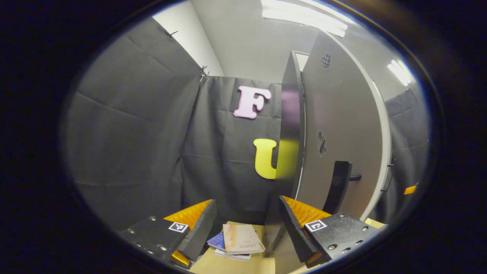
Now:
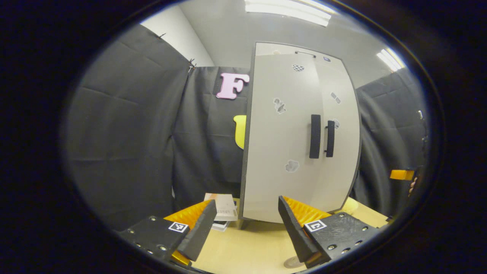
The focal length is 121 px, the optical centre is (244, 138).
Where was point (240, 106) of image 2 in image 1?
[261, 127]
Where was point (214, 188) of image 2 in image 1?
[231, 218]
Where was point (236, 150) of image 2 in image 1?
[256, 178]
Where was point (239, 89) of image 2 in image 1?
[259, 106]
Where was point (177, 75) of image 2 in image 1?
[188, 83]
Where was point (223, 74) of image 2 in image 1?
[241, 87]
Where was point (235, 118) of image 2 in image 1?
[255, 141]
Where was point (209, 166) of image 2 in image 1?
[224, 194]
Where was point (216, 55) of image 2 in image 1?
[228, 66]
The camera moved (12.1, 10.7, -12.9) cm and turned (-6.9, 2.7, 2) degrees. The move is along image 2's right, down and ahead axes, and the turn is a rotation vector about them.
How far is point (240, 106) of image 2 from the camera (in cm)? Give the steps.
Match in image 1: (261, 127)
Lens distortion: too large to triangulate
Depth by eye ~ 104.2 cm
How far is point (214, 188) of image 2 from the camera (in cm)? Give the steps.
Match in image 1: (231, 218)
Lens distortion: too large to triangulate
Depth by eye ~ 92.5 cm
